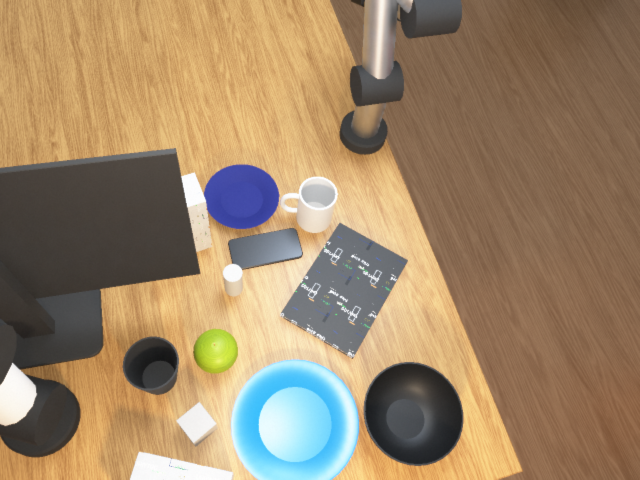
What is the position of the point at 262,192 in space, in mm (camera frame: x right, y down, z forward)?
(-123, -101, 1287)

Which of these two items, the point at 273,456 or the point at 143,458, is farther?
the point at 273,456

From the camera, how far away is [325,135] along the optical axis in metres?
1.375

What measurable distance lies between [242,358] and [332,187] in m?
0.376

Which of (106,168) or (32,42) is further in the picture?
(32,42)

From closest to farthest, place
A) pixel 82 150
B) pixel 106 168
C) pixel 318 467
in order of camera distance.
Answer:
pixel 106 168
pixel 318 467
pixel 82 150

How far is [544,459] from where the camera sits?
1923mm

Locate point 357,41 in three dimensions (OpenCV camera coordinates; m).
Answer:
(0.164, -0.868, 2.642)

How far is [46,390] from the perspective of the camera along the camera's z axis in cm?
91.8

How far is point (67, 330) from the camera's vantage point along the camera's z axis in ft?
3.643

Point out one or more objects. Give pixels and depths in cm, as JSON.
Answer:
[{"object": "plate", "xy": [295, 422], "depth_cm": 108.3}, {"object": "block", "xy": [197, 424], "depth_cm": 102.3}]

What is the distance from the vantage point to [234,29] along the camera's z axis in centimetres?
149.1

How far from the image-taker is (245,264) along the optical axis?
3.956 feet

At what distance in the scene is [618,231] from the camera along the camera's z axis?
233.6cm

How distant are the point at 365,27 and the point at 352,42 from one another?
157.2 cm

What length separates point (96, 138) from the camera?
51.64 inches

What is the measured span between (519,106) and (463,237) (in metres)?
0.712

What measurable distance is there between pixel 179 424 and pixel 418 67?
2.021m
